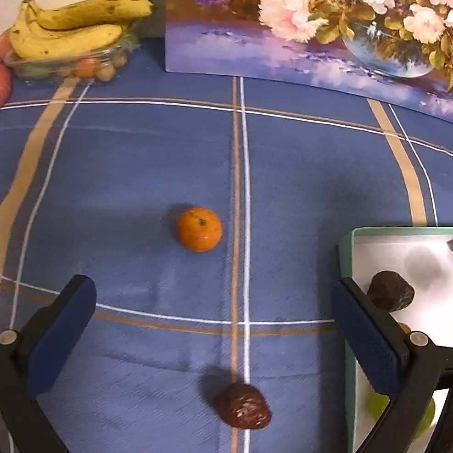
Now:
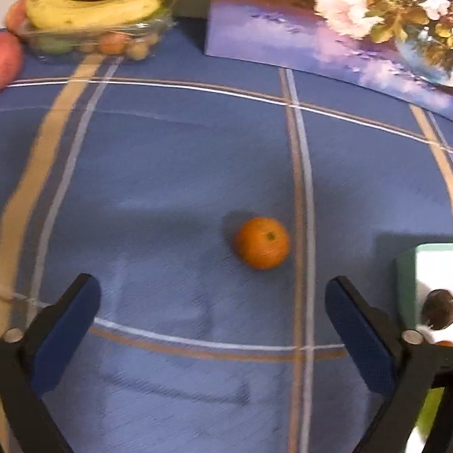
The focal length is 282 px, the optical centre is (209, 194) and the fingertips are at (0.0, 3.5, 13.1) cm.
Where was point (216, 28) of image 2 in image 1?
[172, 47]
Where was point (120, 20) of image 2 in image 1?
[88, 48]
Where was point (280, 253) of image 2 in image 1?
[211, 237]
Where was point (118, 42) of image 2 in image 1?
[89, 66]
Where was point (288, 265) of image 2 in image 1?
[224, 249]
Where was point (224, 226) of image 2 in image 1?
[168, 217]
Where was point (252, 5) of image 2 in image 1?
[200, 23]
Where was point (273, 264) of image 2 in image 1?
[206, 247]
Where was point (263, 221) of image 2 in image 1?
[198, 211]
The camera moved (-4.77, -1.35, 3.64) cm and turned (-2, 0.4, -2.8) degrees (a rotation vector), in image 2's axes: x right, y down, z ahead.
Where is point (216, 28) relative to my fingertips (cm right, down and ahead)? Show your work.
In image 1: (172, 47)
Lens distortion: too large to triangulate
Depth ≈ 27.2 cm
Right of the camera ≈ 0.7 cm
Down from the camera ≈ -18.2 cm
Offset = (right, down, depth) - fingertips = (0.7, -18.2, 27.2) - (0.0, 3.5, 13.1) = (0.7, -21.7, 14.1) cm
Between the fingers? no
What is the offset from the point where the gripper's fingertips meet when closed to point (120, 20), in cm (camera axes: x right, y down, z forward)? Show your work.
In image 1: (88, 48)
Lens distortion: too large to triangulate
Depth ≈ 24.2 cm
Right of the camera ≈ -9.3 cm
Down from the camera ≈ -18.0 cm
Offset = (right, down, depth) - fingertips = (-9.3, -18.0, 24.2) - (0.0, 3.5, 13.1) = (-9.3, -21.5, 11.1) cm
Between the fingers? no
